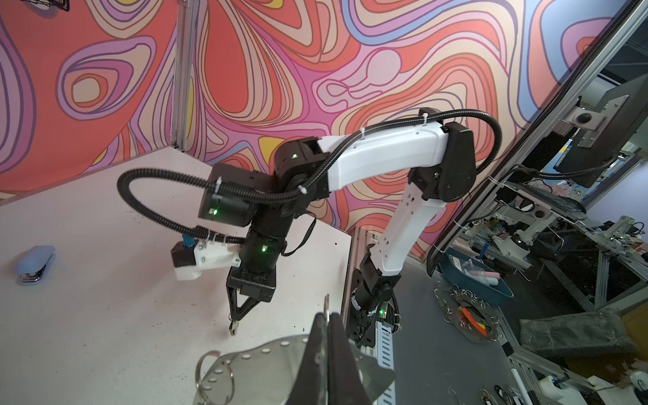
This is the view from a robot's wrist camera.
- From the camera's point of view, is the surface at column 212, row 109 or the surface at column 563, row 105 farther away?
- The surface at column 212, row 109.
- what is distance of the surface at column 228, row 59 to the camera
- 27.6 inches.
- The surface at column 228, row 59 to the surface at column 241, row 121, how far?
- 6.9 inches.
